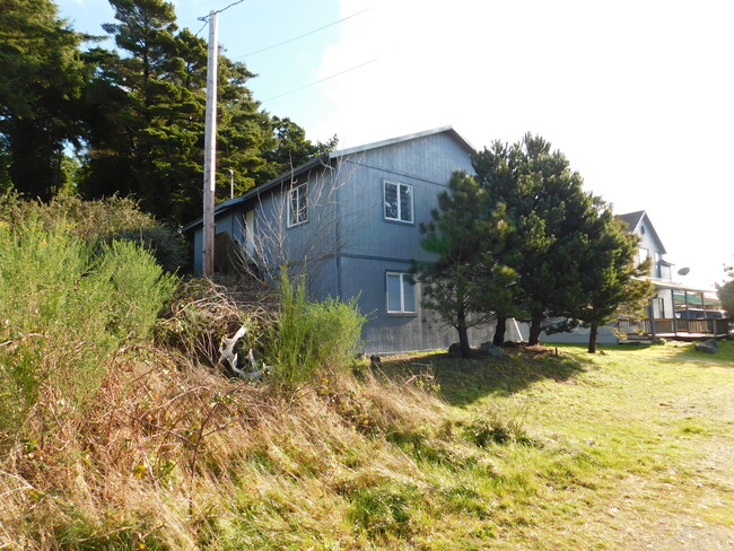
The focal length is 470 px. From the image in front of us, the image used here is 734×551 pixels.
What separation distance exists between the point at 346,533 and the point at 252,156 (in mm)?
26205

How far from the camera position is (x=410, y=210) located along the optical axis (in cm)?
1524

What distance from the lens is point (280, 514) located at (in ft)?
11.8

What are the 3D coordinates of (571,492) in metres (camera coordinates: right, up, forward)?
(2.00, -2.12, 4.59)

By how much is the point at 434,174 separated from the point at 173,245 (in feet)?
30.5

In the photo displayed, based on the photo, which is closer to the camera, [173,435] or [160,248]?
[173,435]

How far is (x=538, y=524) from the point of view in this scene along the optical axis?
3.90m

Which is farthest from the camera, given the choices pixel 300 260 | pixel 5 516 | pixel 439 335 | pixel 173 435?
pixel 439 335

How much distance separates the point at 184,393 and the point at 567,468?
4100 millimetres

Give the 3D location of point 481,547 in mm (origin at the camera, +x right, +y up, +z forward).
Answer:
(853, -2022, 3498)

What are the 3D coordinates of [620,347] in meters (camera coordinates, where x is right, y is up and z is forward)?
(10.92, -3.09, 20.25)

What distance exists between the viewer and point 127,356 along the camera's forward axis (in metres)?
4.65

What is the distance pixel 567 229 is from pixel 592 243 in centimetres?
94

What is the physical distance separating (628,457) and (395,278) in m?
9.44

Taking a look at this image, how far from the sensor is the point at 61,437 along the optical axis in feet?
11.3

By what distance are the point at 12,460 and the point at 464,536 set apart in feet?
10.7

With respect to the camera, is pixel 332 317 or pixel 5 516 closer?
pixel 5 516

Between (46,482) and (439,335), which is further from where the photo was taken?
(439,335)

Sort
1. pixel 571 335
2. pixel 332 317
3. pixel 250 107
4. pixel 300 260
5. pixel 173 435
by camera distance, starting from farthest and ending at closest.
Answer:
pixel 250 107 > pixel 571 335 > pixel 300 260 > pixel 332 317 > pixel 173 435

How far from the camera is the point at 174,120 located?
25094 mm

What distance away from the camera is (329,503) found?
3.83 metres

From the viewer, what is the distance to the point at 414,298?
14812 millimetres

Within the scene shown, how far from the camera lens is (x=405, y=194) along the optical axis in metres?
15.3
